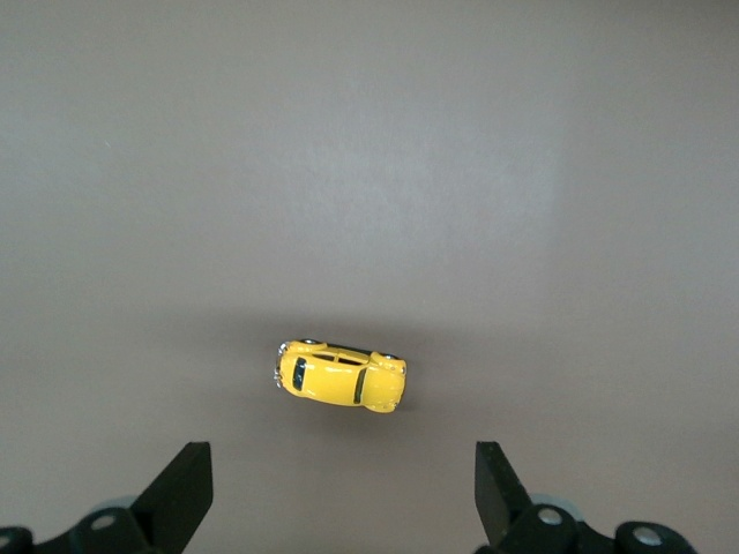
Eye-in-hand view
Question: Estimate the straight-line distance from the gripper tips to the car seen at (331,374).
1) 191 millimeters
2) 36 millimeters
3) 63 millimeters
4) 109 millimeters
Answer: 1)

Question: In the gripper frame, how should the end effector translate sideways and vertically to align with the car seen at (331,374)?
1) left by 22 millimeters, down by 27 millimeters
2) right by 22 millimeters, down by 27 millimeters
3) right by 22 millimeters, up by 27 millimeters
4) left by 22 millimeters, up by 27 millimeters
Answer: 1)

